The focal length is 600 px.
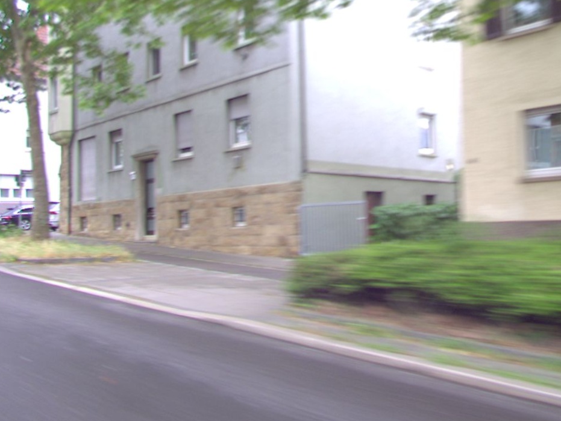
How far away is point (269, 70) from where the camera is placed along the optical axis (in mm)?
17992

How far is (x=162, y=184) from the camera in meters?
23.1

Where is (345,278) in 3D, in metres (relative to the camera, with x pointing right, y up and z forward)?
(1.45, -1.46, 13.40)

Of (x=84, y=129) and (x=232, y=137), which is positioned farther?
(x=84, y=129)

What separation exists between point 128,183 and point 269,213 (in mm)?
9224

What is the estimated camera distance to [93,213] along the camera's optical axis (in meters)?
27.6

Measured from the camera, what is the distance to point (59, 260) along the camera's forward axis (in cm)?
1514

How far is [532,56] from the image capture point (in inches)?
448

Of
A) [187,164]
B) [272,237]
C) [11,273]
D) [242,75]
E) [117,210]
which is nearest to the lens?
[11,273]

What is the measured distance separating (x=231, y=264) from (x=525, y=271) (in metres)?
12.5

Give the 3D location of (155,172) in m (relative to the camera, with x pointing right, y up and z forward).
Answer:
(-4.51, 1.37, 23.36)

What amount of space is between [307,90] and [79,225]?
15.2 metres

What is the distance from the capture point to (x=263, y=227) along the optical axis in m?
18.2

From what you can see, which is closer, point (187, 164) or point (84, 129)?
point (187, 164)

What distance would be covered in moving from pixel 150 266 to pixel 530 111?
9572mm

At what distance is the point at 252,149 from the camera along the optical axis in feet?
61.3

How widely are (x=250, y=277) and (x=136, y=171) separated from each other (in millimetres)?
13071

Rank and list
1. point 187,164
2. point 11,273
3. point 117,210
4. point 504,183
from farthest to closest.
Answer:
point 117,210, point 187,164, point 11,273, point 504,183

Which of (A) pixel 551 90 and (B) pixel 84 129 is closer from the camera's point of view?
(A) pixel 551 90

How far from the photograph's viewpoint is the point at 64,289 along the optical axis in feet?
35.7

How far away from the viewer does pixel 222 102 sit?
65.8 ft

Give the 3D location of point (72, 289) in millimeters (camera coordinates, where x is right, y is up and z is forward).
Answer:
(-3377, -1251, 10860)

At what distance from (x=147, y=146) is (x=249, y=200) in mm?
6960
